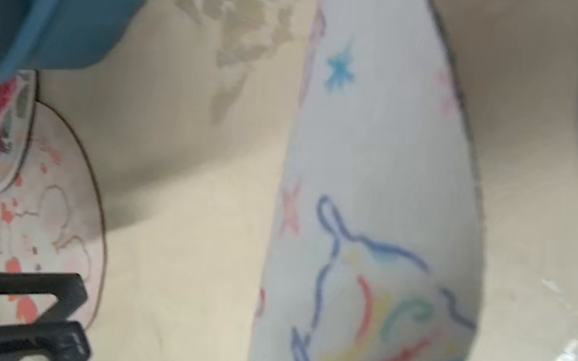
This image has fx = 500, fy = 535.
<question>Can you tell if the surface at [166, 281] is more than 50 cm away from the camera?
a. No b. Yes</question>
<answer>a.</answer>
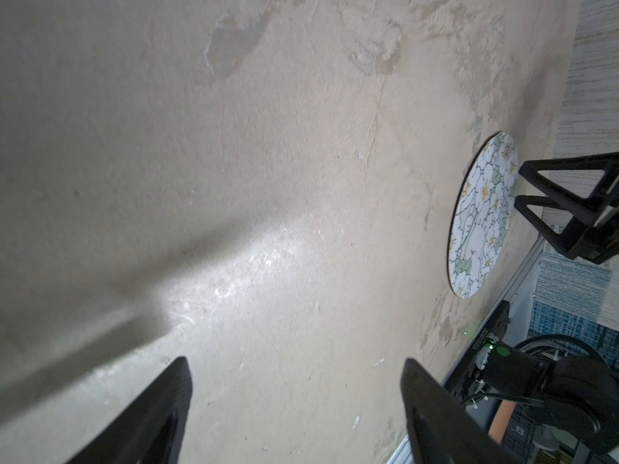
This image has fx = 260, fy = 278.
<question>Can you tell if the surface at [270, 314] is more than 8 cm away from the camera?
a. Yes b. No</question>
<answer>a.</answer>
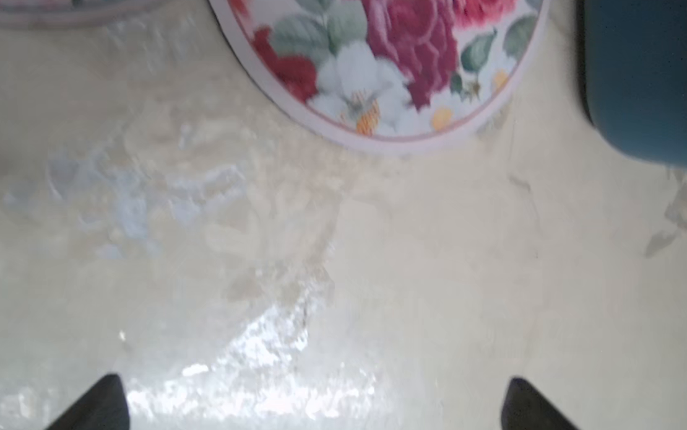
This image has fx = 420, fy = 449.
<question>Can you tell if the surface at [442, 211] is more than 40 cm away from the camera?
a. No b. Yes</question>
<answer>a.</answer>
